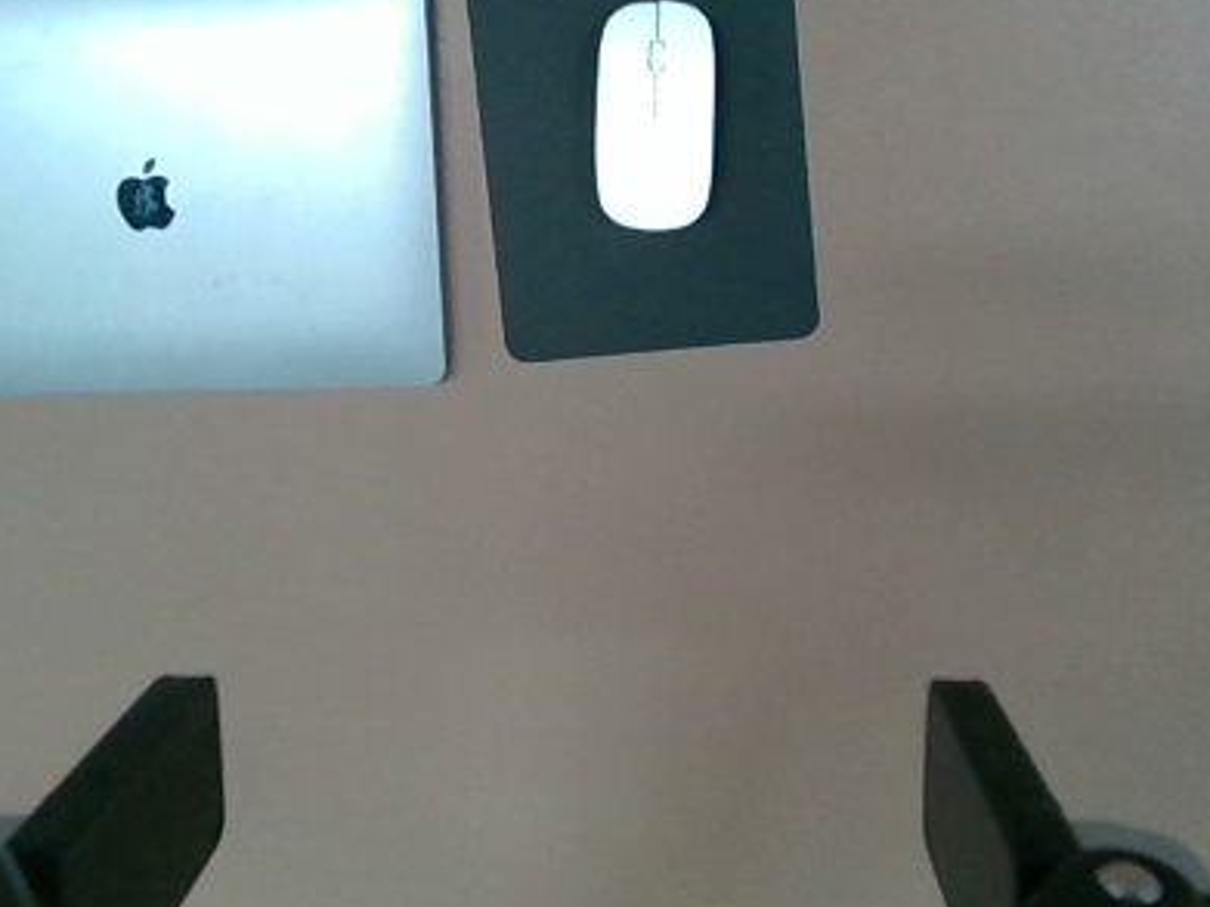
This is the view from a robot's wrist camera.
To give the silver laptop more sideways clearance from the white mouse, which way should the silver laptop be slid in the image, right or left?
left
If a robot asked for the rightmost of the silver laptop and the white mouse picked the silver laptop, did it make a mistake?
yes
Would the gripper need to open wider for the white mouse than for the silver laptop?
no
